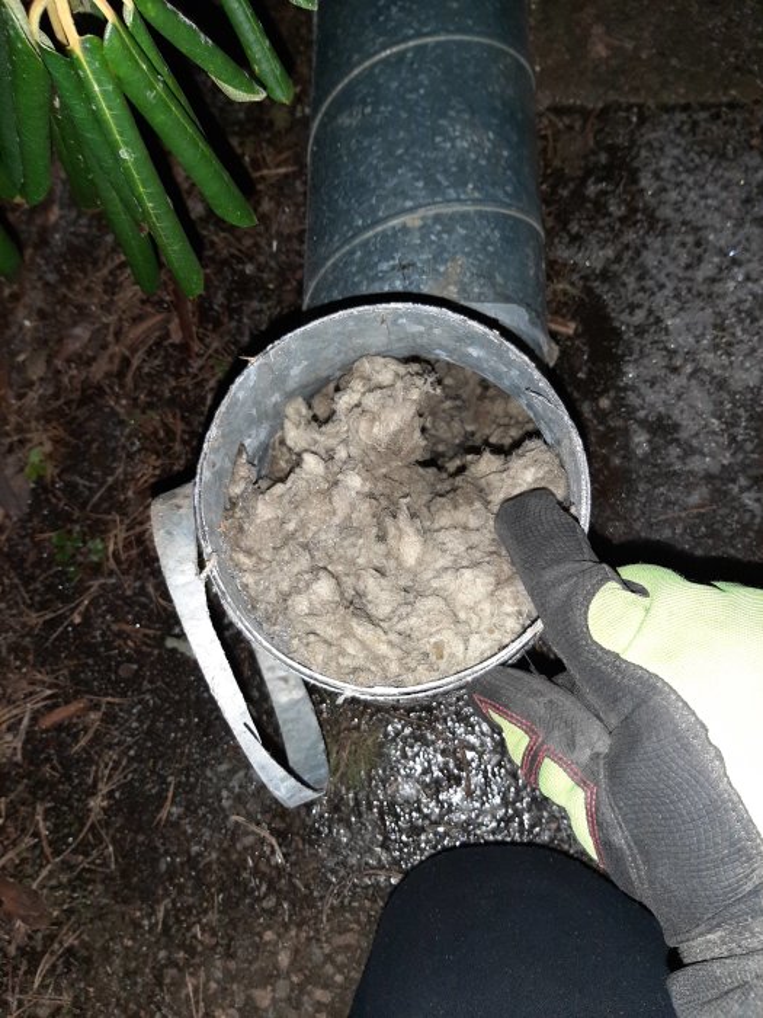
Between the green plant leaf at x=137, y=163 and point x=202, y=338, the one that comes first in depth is the green plant leaf at x=137, y=163.
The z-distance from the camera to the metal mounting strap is 478mm.
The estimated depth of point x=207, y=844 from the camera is 619mm.
